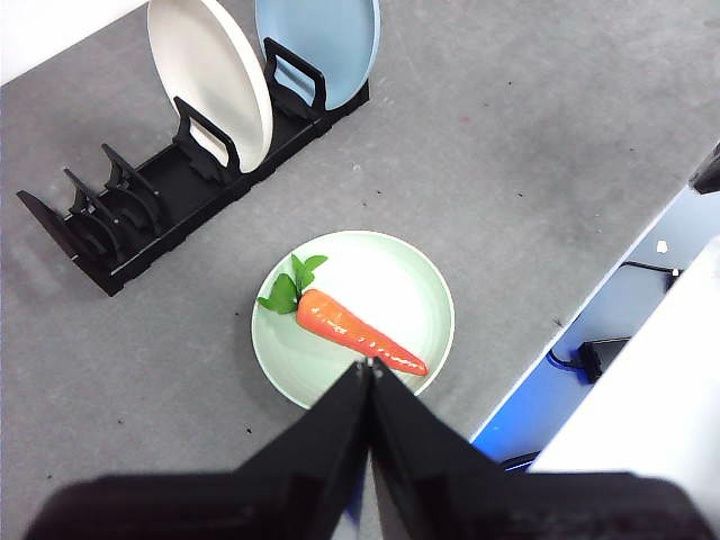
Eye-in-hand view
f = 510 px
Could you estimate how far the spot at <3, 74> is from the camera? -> Approx. 73.0 cm.
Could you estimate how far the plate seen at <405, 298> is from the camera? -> Approx. 53.7 cm.
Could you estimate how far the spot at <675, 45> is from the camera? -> Approx. 72.3 cm.
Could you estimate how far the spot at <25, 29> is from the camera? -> Approx. 71.7 cm.
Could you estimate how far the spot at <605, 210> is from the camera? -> Approx. 59.0 cm.
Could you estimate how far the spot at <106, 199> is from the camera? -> Approx. 59.9 cm.
